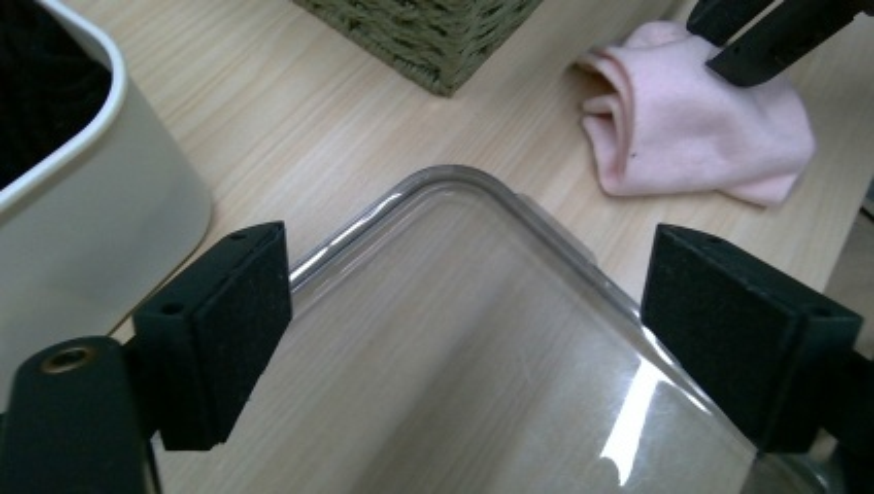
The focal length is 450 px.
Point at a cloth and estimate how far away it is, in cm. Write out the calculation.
Pixel: (689, 132)
Opposite edges: (581, 105), (809, 120)
Apparent span = √((809 - 581)² + (120 - 105)²) = 228 px
True span ≈ 9.6 cm
Depth = focal length · true span / apparent span = 450 · 9.6 / 228 = 18.9 cm
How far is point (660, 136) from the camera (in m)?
0.182
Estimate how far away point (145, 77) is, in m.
0.207
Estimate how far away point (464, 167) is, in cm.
19.5
